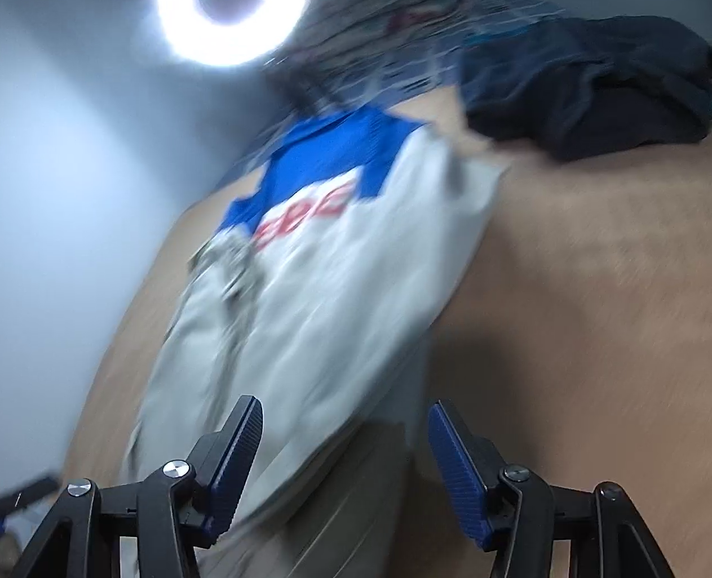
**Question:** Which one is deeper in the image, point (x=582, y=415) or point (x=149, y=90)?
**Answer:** point (x=149, y=90)

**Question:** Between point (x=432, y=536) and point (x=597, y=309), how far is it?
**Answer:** approximately 15.3 cm

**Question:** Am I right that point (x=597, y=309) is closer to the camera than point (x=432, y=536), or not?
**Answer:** no

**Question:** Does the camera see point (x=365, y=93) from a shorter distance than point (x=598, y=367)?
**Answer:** no

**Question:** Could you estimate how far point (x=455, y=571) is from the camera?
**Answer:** approximately 11.9 cm

